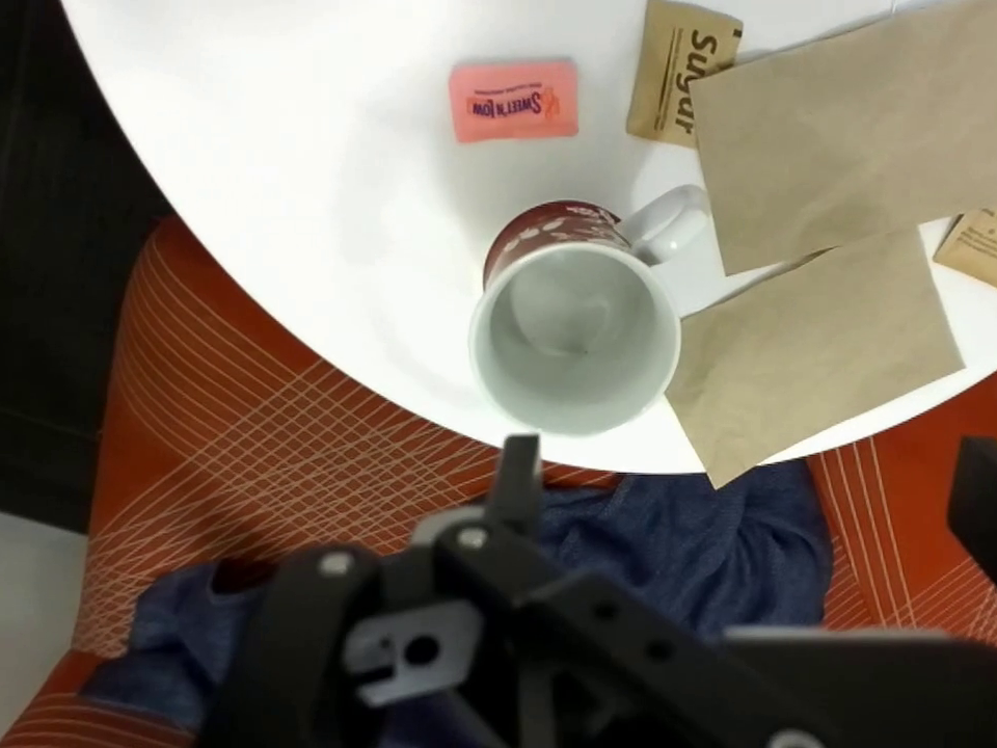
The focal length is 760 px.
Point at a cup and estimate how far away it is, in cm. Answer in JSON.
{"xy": [578, 323], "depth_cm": 43.2}
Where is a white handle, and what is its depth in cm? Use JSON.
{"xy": [671, 221], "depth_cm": 38.7}
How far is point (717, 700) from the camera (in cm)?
7.4
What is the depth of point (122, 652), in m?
0.83
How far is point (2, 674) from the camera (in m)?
0.90
